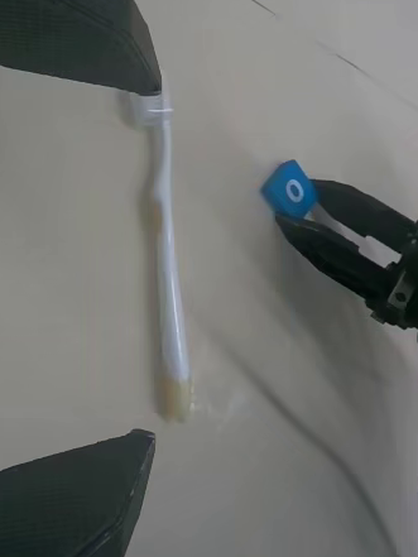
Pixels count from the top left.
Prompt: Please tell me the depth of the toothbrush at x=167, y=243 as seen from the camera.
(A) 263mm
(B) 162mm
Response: A

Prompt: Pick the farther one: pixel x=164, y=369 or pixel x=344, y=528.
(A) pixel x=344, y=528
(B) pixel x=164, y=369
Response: A

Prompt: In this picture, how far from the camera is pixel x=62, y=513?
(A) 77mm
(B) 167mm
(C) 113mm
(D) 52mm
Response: A

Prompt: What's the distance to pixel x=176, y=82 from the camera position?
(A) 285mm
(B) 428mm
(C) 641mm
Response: A

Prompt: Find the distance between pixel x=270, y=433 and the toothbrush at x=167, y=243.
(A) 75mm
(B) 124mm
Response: B

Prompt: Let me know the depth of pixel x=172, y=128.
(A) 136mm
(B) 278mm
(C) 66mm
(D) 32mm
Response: B

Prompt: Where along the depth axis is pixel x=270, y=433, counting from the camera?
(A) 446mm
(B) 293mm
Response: B

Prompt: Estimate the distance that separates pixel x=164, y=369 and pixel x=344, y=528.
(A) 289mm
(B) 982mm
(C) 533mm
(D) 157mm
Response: D

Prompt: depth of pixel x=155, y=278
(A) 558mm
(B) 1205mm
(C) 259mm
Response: C

